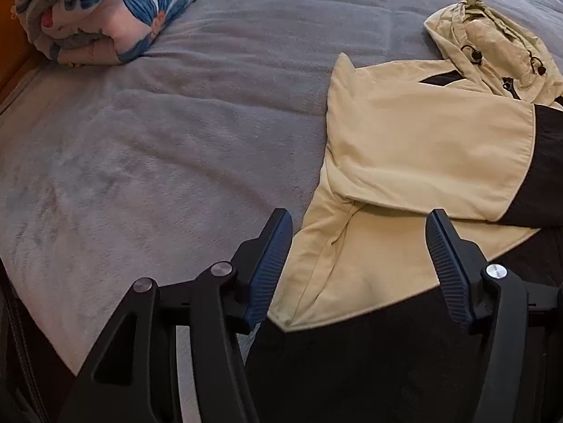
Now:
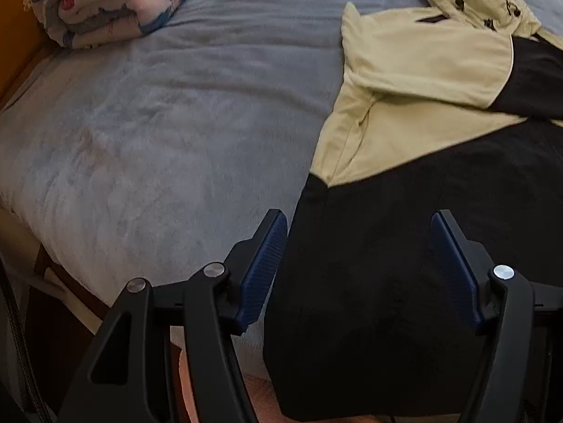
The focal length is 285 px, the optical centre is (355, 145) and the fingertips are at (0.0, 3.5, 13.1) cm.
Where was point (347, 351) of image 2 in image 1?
out of view
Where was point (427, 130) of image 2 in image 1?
[415, 259]
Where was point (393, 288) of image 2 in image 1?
out of view
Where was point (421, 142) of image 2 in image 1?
[405, 277]
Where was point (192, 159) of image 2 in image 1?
[143, 262]
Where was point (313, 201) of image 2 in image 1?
[268, 350]
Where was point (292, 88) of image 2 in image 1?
[258, 178]
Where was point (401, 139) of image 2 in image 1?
[381, 270]
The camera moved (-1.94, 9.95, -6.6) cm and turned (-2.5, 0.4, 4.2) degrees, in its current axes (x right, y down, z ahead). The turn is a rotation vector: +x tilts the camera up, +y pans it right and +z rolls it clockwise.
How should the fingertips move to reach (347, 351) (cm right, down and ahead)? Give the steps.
In image 1: out of view, so can't triangulate
Depth ~ 15.4 cm
Right of the camera ~ -0.6 cm
Down from the camera ~ 13.8 cm
From the fingertips = (right, down, depth) - fingertips = (-0.6, 13.8, 15.4) - (0.0, 3.5, 13.1) = (-0.6, 10.3, 2.3) cm
Between the fingers? no
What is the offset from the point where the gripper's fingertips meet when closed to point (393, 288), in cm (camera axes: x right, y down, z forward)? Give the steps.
In image 1: out of view, so can't triangulate
Depth ~ 18.4 cm
Right of the camera ~ 2.7 cm
Down from the camera ~ 10.2 cm
From the fingertips = (right, down, depth) - fingertips = (2.7, 10.2, 18.4) - (0.0, 3.5, 13.1) = (2.7, 6.7, 5.3) cm
Between the fingers? no
